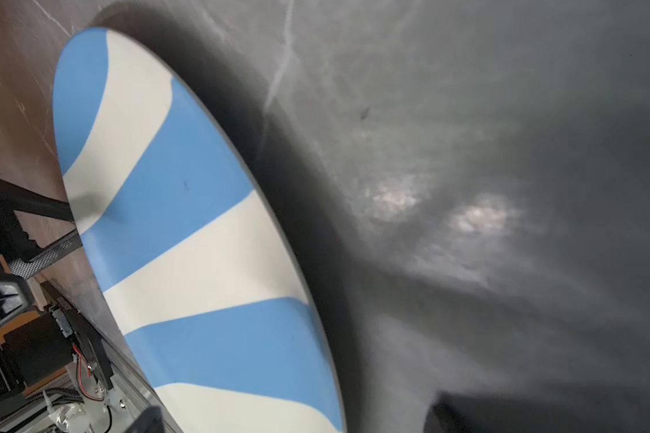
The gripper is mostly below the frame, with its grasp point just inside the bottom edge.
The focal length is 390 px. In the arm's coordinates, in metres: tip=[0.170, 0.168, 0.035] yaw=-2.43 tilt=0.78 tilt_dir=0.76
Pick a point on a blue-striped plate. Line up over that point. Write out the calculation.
Blue-striped plate: at (195, 266)
Spot straight below the gripper: (337, 379)
Offset right in the image ≈ -0.068 m
Offset up in the image ≈ 0.001 m
Image right, in the arm's axes = (cos(yaw), sin(yaw)) = (cos(-2.43), sin(-2.43)) = (-0.757, -0.653)
Image up, in the arm's axes = (-sin(yaw), cos(yaw)) = (0.653, -0.757)
Move = offset right * image right + offset up * image up = -0.068 * (-0.757, -0.653) + 0.001 * (0.653, -0.757) = (0.052, 0.044) m
Target = tip + move = (0.170, 0.168) + (0.052, 0.044) = (0.222, 0.212) m
Distance to move = sqrt(0.052^2 + 0.044^2) = 0.068 m
Lined up already (within 0.02 m)? 0.068 >= 0.02, so no
